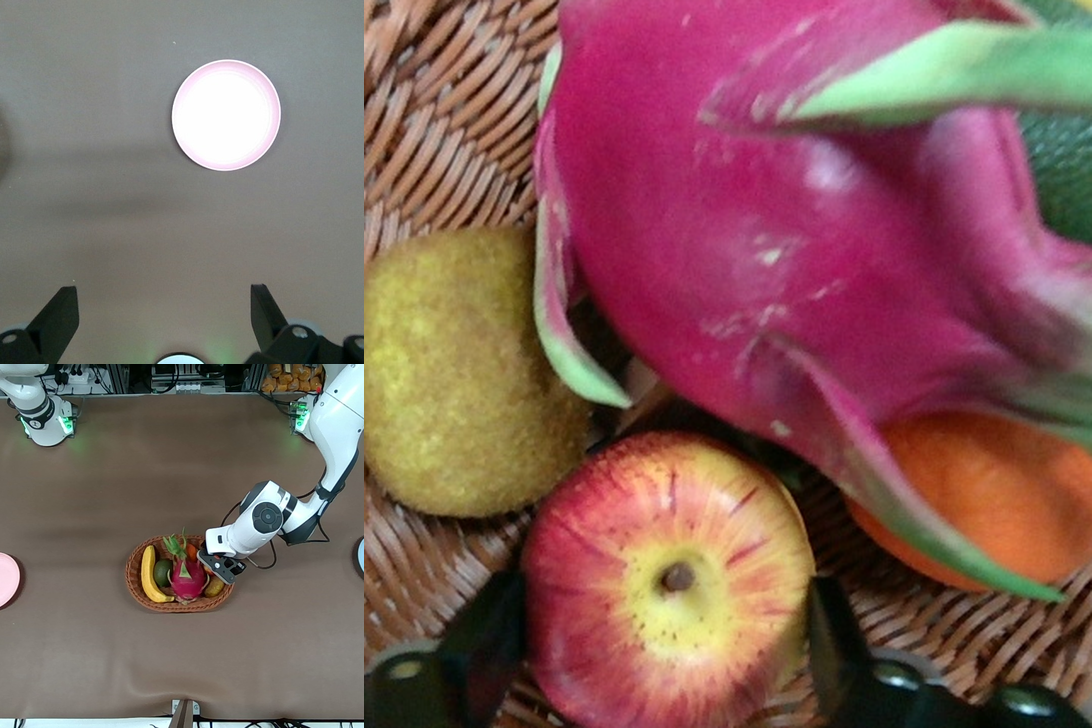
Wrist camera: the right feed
Say how far the apple at (668, 587) is from the kiwi-like fruit at (457, 372).
Answer: 6.4 cm.
What distance is the kiwi-like fruit at (457, 372) from the camera at?
Answer: 13.6 cm.
does the spot at pixel (1003, 654) exceed 14 cm in distance from the camera
Return a boolean.
Answer: True
Measure the straight-line distance from the spot at pixel (513, 695) to the spot at pixel (995, 572).
Answer: 11.4 cm.
Does the spot at pixel (513, 695) or the spot at pixel (496, 657) sit farther from the camera?
Answer: The spot at pixel (513, 695).
What's the depth to the spot at pixel (918, 505)?
Answer: 11.4 cm.
Can you see whether the apple at (668, 587) or the spot at pixel (995, 572) is farther from the camera?
Answer: The apple at (668, 587).
